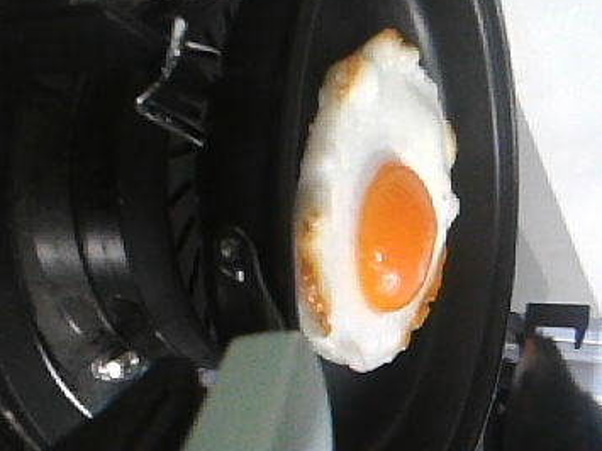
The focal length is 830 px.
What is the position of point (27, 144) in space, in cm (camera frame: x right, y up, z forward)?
(-6.2, 1.8, 19.8)

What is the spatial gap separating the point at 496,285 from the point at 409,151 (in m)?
0.070

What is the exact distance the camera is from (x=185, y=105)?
16.5cm

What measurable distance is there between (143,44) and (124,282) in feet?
0.245

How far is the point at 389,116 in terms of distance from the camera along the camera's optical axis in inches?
9.34

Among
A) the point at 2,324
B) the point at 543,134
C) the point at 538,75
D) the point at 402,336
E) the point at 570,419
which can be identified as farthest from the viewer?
the point at 543,134

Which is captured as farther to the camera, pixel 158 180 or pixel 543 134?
pixel 543 134

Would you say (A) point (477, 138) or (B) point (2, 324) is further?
(A) point (477, 138)

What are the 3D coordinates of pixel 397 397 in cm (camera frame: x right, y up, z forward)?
(3.0, -5.4, 25.9)

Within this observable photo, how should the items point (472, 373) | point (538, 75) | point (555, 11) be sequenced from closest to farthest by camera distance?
point (472, 373), point (555, 11), point (538, 75)

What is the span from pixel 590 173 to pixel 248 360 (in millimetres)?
709

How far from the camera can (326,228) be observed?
202mm

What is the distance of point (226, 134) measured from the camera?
0.533 feet

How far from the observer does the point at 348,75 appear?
0.215m

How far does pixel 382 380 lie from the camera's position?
0.257m

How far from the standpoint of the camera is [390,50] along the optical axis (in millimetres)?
239

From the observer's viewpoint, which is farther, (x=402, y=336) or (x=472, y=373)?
(x=472, y=373)

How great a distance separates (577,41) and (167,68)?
493 millimetres

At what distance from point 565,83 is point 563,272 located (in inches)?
13.96

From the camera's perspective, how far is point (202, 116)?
0.167 metres

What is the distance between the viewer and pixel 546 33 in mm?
583

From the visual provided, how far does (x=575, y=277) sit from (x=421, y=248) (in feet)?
2.685

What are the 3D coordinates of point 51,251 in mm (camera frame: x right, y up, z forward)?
(-60, -6, 207)
